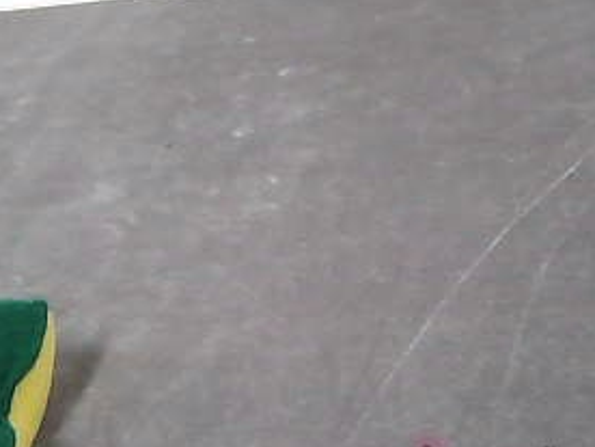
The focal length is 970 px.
### Pixel <162, 210> and pixel <380, 316>: distance?
(1) 5.6 inches
(2) 12.2 inches
(3) 2.6 inches
1

### Pixel <477, 126> and pixel <63, 35>: distance?
(1) 14.0 inches
(2) 20.5 inches
1

### Pixel <490, 76> and pixel <261, 223>: distance?
(1) 4.9 inches
(2) 7.3 inches
(3) 2.2 inches
(4) 3.3 inches
2

### How much farther from the viewer is pixel <63, 35> than pixel <261, 223>?
(1) 11.0 inches
(2) 22.8 inches
1

### does the camera sit more than 43 inches from pixel <162, 210>
(1) No
(2) Yes
1

### How far is pixel <563, 145> from where the picture was taken?
(1) 18.7 inches
(2) 28.4 inches
1

### I want to know how far pixel <380, 316> is from the camera.
(1) 36.2 inches
(2) 14.6 inches
(3) 22.9 inches
2

